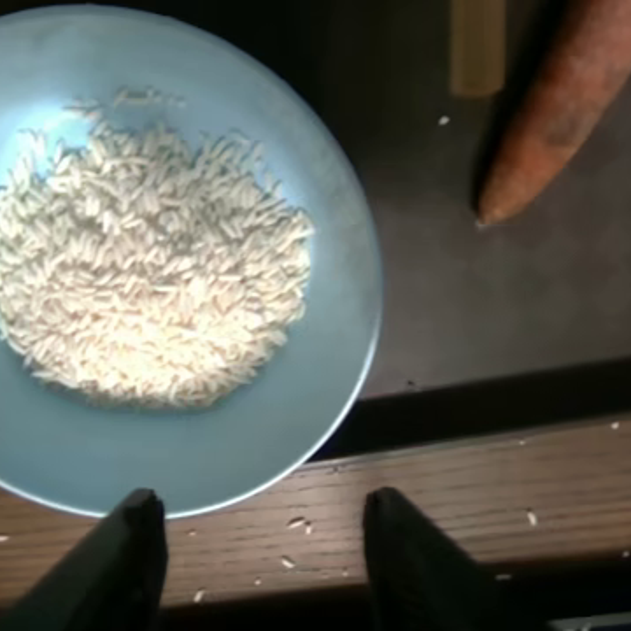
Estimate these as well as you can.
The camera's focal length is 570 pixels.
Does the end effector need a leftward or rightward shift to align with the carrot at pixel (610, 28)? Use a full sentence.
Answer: To bring the tool in line with the carrot at pixel (610, 28), nudge it right.
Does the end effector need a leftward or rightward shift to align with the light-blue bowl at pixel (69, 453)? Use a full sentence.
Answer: To bring the tool in line with the light-blue bowl at pixel (69, 453), nudge it left.
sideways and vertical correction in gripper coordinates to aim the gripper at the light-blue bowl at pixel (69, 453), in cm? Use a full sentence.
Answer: The alignment correction needed for the light-blue bowl at pixel (69, 453) in gripper coordinates is 5.2 centimetres left and 3.1 centimetres down.
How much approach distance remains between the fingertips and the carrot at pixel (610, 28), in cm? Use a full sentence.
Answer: Looking down the gripper's axis, the fingertips are behind the carrot at pixel (610, 28) by 7.1 centimetres.
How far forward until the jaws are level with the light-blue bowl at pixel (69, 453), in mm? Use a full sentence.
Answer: Depth-wise, along the approach, the light-blue bowl at pixel (69, 453) lies in front of the fingers by 54 millimetres.
